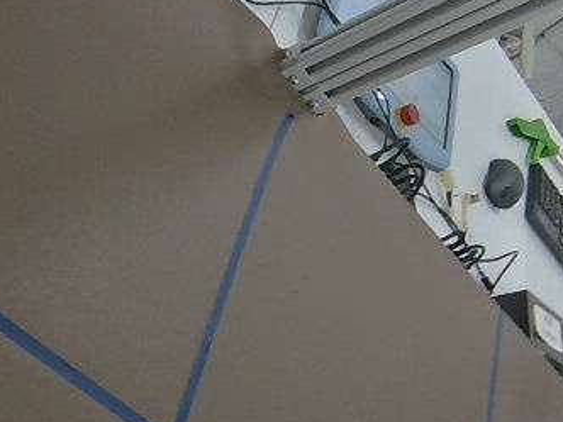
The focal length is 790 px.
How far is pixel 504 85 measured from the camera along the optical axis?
4.836 ft

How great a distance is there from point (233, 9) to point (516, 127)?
853 mm

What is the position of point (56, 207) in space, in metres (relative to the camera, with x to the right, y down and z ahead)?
(-0.149, -0.002, 0.515)

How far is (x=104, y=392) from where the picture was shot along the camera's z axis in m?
0.504

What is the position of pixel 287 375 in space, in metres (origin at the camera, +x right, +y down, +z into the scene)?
(0.005, 0.135, 0.646)

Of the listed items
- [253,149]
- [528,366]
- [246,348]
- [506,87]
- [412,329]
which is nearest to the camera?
[246,348]

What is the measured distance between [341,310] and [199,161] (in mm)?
202

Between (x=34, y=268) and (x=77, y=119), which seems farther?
(x=77, y=119)

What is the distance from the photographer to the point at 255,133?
0.701m

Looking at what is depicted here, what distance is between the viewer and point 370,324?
75.8 centimetres

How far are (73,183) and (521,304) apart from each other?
78.3cm

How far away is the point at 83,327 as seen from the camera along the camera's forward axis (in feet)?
1.659

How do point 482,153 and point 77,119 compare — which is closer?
point 77,119

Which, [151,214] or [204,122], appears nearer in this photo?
[151,214]

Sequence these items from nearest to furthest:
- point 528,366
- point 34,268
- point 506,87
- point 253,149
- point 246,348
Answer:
point 34,268, point 246,348, point 253,149, point 528,366, point 506,87

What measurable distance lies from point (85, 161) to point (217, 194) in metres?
0.131

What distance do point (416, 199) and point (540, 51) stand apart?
4.092 feet

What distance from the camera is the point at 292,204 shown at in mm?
715

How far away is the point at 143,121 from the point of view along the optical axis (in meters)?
0.597

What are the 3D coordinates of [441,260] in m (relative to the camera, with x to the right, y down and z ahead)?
(0.178, 0.055, 0.900)

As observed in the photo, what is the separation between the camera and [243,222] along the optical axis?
0.656 m

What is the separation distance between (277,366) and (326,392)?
0.064 meters

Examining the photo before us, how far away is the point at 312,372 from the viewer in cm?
67.2
